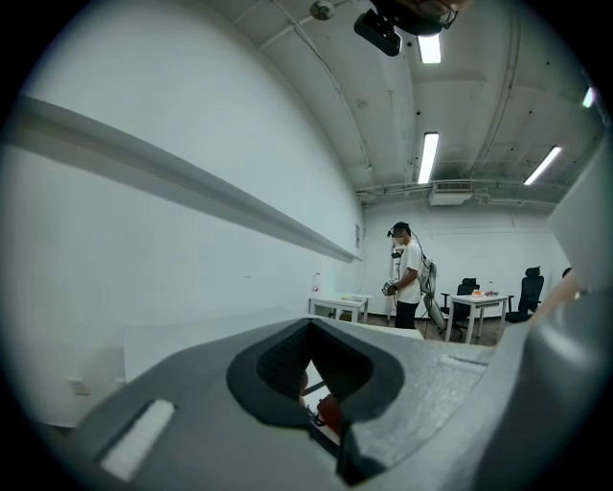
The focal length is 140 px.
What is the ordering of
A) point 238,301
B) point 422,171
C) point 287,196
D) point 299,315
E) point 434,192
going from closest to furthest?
point 238,301
point 299,315
point 287,196
point 422,171
point 434,192

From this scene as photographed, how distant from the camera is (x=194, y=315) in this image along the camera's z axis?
60.0cm

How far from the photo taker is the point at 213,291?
28.00 inches

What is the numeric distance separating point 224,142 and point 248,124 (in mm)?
283

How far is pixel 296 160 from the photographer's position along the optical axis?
1238 mm

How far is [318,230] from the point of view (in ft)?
5.126

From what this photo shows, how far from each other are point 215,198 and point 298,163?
0.862 metres

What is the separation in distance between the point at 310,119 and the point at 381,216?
288.7cm

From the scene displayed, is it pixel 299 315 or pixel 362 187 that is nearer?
pixel 299 315

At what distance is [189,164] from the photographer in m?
0.516

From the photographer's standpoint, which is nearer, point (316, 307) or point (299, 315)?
point (299, 315)

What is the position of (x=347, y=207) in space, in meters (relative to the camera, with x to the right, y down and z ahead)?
(0.713, -0.697, 2.516)

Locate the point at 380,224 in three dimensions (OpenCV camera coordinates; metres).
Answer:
(1.882, -0.549, 3.480)

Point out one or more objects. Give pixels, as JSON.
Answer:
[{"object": "cloth", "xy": [329, 410]}]

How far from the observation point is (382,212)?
11.519 feet

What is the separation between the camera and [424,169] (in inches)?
70.65

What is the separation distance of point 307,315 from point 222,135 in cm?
128.3

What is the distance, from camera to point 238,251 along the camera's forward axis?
86.8 cm
